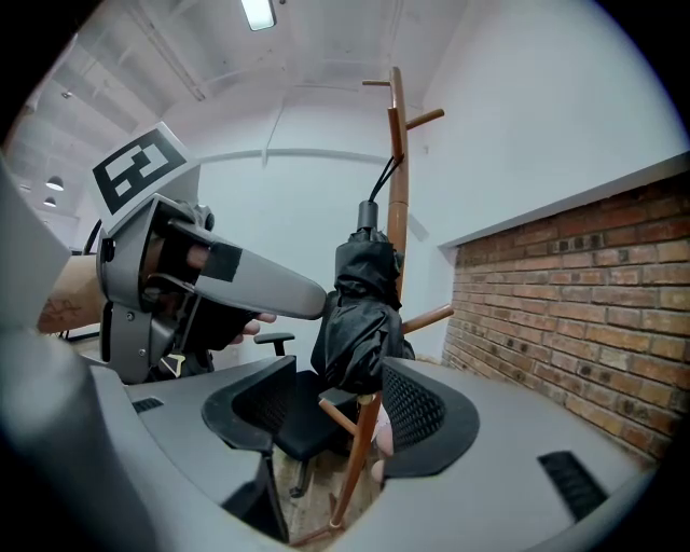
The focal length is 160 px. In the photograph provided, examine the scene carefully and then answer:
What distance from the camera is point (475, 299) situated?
0.75m

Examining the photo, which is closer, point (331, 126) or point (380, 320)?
point (380, 320)

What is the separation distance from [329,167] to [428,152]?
33.56 inches

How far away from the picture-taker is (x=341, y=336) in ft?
0.52

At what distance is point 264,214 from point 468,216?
51.59 inches

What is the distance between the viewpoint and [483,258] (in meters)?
0.73

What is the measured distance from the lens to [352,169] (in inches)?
43.94

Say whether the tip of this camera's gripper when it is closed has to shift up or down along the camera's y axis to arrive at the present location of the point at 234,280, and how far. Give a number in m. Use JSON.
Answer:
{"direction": "up", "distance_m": 0.050}

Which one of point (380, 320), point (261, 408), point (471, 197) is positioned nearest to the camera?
point (261, 408)

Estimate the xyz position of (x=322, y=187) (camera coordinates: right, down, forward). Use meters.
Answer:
(-0.166, -0.646, 1.110)

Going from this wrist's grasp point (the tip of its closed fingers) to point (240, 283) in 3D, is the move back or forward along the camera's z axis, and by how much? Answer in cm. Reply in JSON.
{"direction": "back", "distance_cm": 3.4}

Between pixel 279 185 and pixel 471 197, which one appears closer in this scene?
pixel 471 197

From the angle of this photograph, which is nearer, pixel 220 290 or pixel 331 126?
pixel 220 290

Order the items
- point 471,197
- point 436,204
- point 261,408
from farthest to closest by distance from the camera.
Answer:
point 436,204, point 471,197, point 261,408

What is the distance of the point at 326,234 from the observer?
1105 millimetres

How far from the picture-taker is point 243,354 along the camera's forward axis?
1.03 metres

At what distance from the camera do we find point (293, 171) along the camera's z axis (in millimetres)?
1105

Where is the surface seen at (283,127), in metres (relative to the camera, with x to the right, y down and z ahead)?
(-0.544, -1.284, 1.083)

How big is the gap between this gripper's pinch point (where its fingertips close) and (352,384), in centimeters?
6.8

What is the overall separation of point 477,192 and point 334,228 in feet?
2.88

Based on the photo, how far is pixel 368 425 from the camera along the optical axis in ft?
0.68

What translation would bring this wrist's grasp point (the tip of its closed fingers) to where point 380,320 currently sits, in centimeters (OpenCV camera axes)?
(4.2, -0.7, 5.1)

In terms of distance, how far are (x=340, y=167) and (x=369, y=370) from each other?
4.377ft

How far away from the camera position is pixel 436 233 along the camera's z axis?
39.87 inches

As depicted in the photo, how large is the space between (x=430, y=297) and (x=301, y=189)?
1.18 m

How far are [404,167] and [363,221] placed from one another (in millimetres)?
125

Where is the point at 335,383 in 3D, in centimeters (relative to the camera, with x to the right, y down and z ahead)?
(-1.0, 11.4, 15.2)
